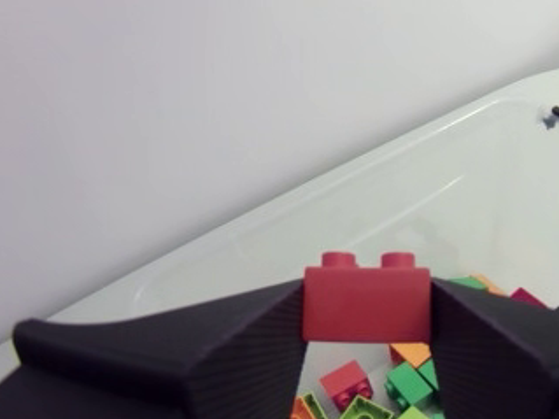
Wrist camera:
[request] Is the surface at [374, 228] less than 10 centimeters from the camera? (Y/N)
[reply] N.
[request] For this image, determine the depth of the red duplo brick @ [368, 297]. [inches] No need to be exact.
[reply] 4 inches.
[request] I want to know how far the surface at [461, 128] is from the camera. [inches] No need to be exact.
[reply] 9 inches.
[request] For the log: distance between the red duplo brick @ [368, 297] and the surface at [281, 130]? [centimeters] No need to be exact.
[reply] 40 centimeters.
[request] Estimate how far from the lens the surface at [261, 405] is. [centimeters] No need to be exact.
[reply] 7 centimeters.
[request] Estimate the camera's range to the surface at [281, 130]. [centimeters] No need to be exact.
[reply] 47 centimeters.
